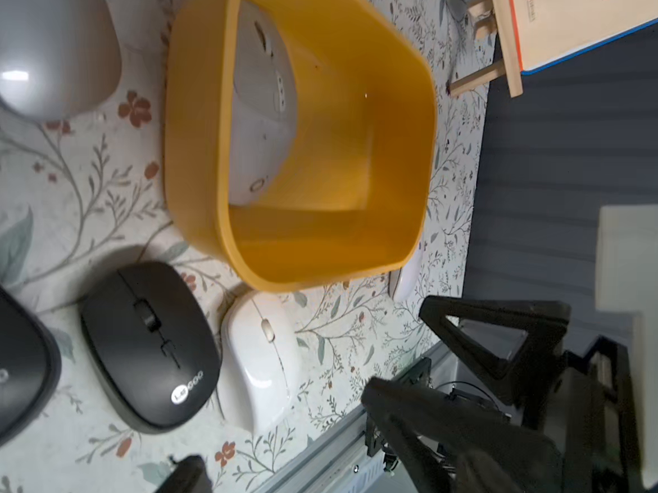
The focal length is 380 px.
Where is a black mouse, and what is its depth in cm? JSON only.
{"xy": [145, 325], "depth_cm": 18.9}
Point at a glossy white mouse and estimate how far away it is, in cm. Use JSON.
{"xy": [261, 360], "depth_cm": 25.5}
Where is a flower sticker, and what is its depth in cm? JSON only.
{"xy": [134, 110], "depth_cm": 19.1}
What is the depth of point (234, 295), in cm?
26.5
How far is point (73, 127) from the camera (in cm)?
17.0
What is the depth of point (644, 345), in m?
0.13
